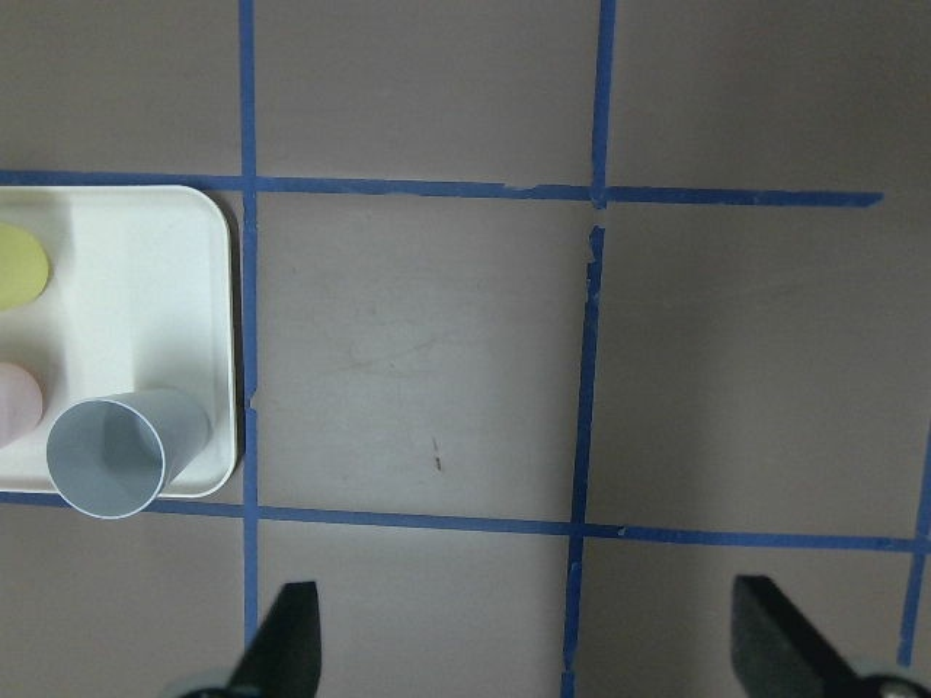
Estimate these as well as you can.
Straight-line distance, gripper fingertips to the IKEA cup at x=118, y=450?
=> approx. 40.2 centimetres
